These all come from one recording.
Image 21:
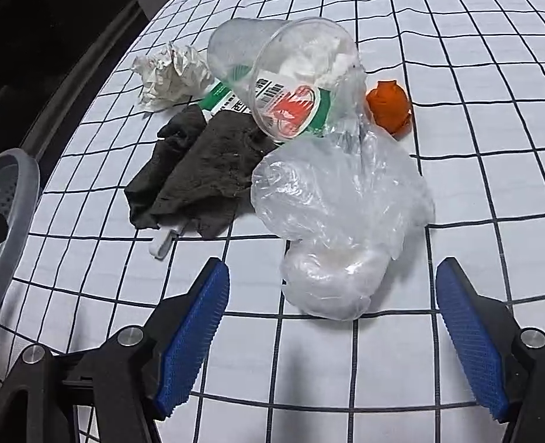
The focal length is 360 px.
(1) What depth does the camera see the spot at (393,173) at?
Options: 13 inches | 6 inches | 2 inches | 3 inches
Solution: 6 inches
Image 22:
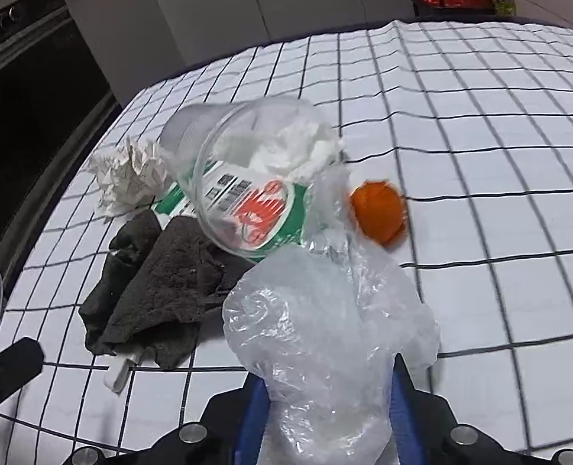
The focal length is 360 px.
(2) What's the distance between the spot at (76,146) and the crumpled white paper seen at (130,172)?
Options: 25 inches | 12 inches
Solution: 25 inches
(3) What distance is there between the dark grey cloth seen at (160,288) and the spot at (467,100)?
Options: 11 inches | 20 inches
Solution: 11 inches
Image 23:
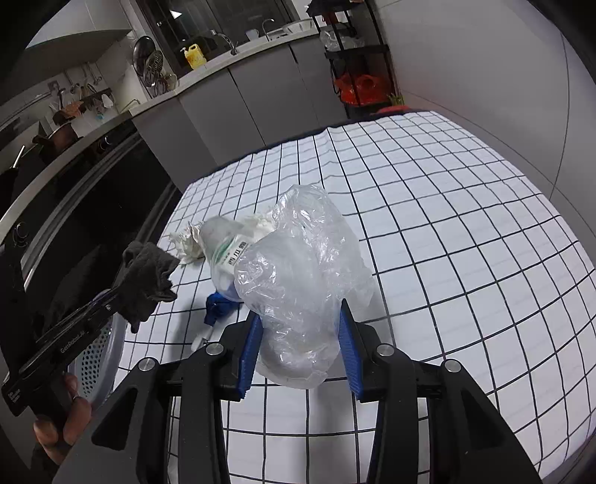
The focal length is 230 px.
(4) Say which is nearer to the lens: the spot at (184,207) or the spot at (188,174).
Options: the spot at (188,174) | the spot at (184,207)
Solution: the spot at (184,207)
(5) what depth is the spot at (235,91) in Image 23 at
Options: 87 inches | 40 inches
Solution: 40 inches
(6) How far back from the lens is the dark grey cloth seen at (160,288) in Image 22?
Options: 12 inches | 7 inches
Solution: 7 inches
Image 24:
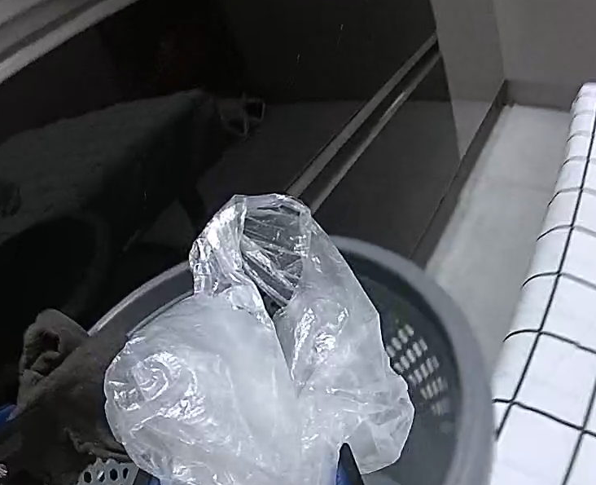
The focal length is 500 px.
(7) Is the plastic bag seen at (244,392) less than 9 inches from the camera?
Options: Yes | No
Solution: Yes
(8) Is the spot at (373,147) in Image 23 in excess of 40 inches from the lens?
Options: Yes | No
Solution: No
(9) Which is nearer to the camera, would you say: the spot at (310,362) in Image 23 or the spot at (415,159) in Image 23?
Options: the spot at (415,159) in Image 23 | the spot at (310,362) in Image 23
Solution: the spot at (310,362) in Image 23
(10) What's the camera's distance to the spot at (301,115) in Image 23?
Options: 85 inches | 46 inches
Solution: 46 inches
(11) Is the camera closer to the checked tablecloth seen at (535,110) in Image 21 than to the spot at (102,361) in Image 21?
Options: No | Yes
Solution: No
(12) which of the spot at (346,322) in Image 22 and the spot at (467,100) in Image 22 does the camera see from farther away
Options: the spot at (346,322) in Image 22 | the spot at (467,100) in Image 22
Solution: the spot at (467,100) in Image 22
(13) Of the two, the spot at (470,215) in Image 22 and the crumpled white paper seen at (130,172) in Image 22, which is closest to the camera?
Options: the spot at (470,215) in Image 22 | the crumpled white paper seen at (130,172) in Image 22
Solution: the spot at (470,215) in Image 22
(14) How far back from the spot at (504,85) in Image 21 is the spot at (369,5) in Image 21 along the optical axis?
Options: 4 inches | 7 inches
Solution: 4 inches
